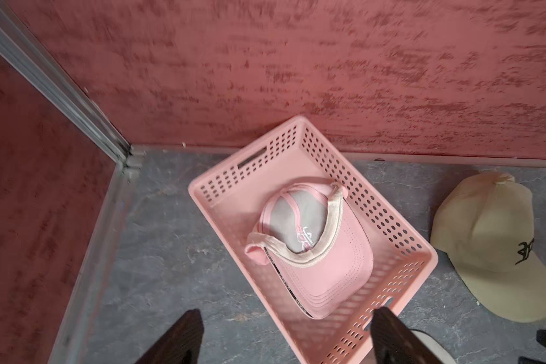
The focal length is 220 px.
Is the tan cap further left than the gripper is? True or false?
=> false
Tell me whether the jaws would still fall short of the pink basket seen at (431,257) once pushed 330 mm along their axis. True or false?
=> false
Measure the sideways offset of the pink basket from the jaws.
=> right by 224 mm
The tan cap: still ahead of the fingertips after they advance 100 mm in the direction they face? True or false?
=> true
